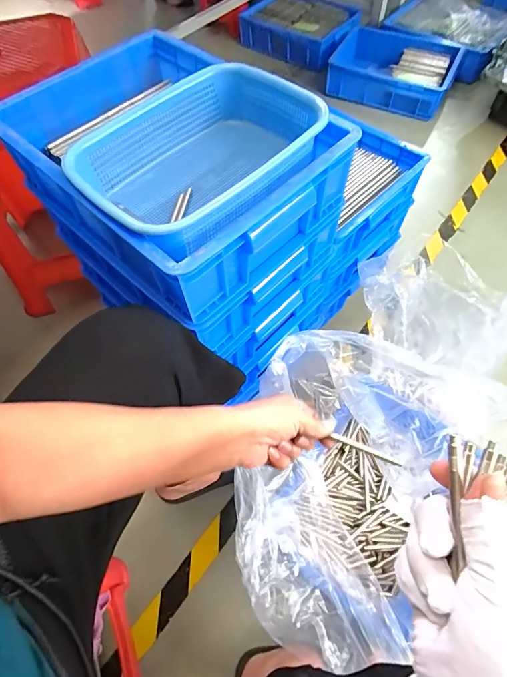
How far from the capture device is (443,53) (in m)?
1.39

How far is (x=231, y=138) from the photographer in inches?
21.20

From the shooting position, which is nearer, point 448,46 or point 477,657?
point 477,657

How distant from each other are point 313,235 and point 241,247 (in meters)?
0.16

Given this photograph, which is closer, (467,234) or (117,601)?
(117,601)

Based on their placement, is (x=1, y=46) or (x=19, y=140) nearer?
(x=19, y=140)

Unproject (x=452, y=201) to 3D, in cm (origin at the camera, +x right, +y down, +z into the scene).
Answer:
(57.5, -39.4, 111.2)

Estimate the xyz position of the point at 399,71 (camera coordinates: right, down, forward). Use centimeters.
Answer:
(51.3, -93.8, 135.7)

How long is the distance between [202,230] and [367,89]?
1.27m

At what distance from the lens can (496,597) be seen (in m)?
0.19

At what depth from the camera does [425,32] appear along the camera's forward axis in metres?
1.44

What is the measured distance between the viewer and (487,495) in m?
0.21

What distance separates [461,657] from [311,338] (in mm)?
370

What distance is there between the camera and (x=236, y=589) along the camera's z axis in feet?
2.22

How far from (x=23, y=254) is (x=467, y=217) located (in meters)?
1.12

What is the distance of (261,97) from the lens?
516 mm

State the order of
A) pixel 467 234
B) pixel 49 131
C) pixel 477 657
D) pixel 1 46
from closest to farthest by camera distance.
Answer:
pixel 477 657
pixel 49 131
pixel 1 46
pixel 467 234

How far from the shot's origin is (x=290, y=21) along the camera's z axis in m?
1.61

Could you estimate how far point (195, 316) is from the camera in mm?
452

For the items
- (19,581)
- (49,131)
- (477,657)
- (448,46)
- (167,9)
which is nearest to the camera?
(477,657)

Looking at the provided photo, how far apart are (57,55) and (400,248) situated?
82.4cm

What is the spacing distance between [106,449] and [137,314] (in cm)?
14.8

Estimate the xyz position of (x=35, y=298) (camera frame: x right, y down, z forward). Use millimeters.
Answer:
(-516, -95, 910)
